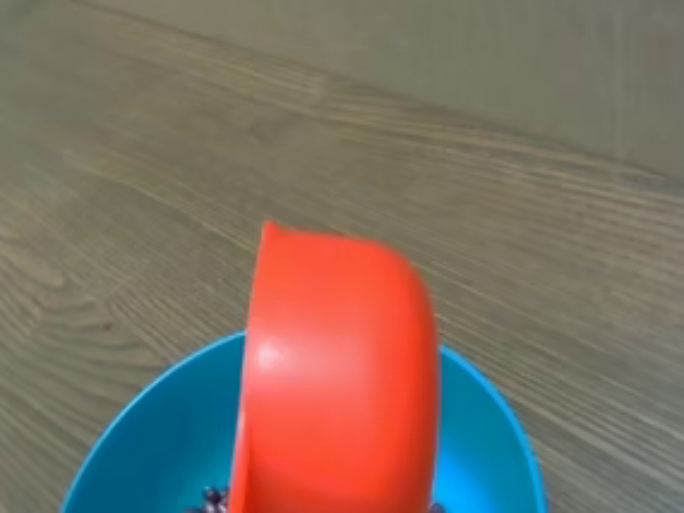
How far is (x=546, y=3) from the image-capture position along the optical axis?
1.397 feet

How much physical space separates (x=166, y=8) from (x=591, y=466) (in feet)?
1.90

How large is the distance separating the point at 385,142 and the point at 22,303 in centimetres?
27.4

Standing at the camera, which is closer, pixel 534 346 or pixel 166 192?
pixel 534 346

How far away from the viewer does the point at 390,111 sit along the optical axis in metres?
0.56

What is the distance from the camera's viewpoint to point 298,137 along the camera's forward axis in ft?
1.88

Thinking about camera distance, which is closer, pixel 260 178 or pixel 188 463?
pixel 188 463

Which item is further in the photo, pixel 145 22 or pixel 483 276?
pixel 145 22

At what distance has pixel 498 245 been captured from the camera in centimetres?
44.8

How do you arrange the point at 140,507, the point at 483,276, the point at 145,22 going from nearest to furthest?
the point at 140,507, the point at 483,276, the point at 145,22

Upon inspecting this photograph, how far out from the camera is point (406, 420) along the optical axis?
0.11 meters

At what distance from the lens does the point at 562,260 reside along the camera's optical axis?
429mm

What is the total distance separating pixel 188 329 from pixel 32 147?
12.21 inches

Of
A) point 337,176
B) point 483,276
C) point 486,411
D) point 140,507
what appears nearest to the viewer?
point 486,411

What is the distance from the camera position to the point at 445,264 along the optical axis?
44.9 cm

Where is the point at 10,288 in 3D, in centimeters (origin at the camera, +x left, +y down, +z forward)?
(24.0, 2.3, 54.1)

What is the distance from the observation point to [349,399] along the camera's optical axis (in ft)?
0.36

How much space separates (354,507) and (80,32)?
807mm

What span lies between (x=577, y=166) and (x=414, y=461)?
393mm

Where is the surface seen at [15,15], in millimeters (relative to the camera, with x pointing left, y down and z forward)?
(380, -281, 883)

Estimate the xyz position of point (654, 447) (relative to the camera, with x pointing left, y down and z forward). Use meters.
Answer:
(-0.131, 0.082, 0.344)

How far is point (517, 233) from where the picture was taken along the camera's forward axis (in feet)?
1.48

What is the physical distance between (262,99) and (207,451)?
36.7cm
